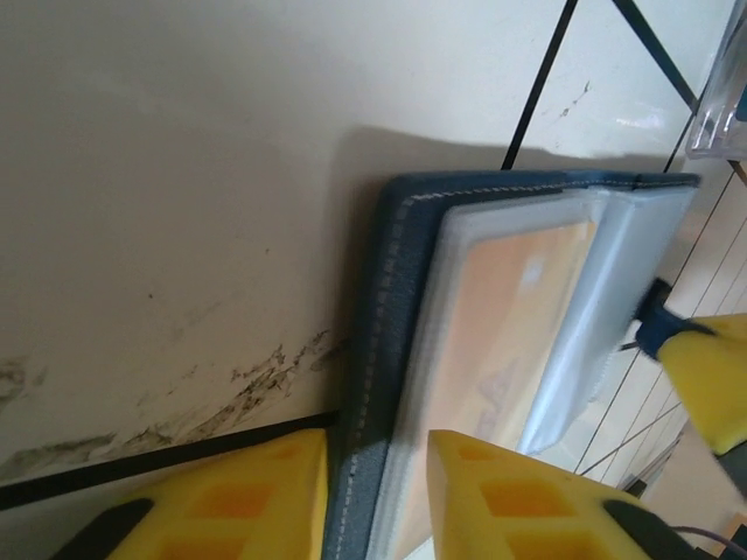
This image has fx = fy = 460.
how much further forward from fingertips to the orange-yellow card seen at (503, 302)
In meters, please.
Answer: 0.018 m.
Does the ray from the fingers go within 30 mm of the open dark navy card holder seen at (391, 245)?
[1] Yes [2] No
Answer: [2] No
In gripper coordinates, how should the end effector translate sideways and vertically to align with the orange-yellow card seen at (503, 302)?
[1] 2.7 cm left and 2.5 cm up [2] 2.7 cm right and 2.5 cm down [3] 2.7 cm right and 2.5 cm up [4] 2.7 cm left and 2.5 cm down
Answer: [3] 2.7 cm right and 2.5 cm up
